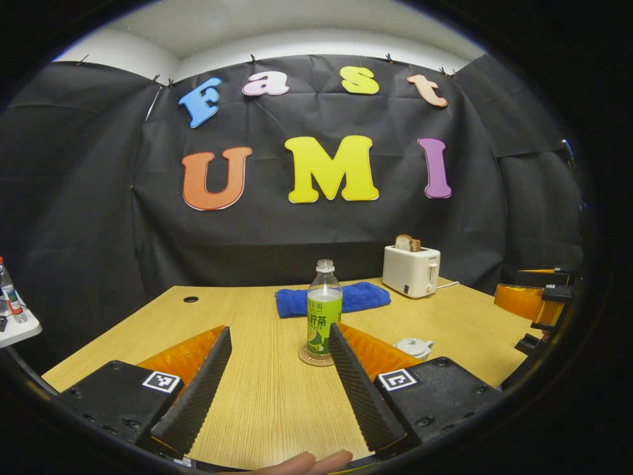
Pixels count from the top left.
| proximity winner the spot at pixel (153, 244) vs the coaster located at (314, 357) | The coaster located at (314, 357) |
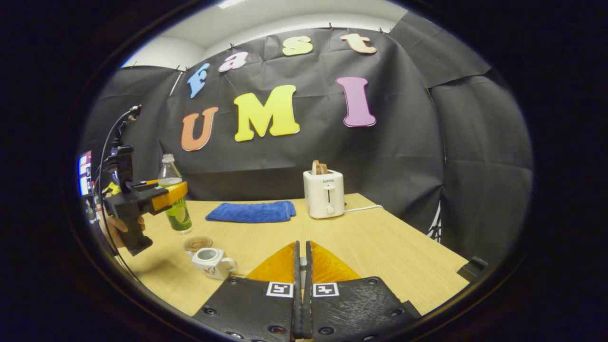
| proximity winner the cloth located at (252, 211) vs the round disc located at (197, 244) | The round disc |
